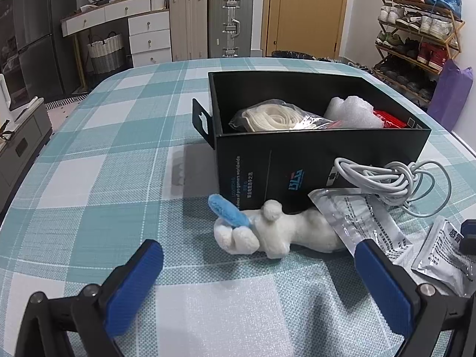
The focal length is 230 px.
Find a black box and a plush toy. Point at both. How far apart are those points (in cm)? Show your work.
Black box: at (280, 166), depth ≈ 14.0 cm
Plush toy: at (270, 231), depth ≈ 13.1 cm
Gap in the image plane ≈ 3.9 cm
Depth gap = 14.0 − 13.1 = 0.9 cm
Distance = √(gap in the image plane² + depth gap²) = √(3.9² + 0.9²) = 4.0 cm
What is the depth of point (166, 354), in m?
0.090
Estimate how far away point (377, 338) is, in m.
0.101
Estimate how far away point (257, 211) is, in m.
0.154
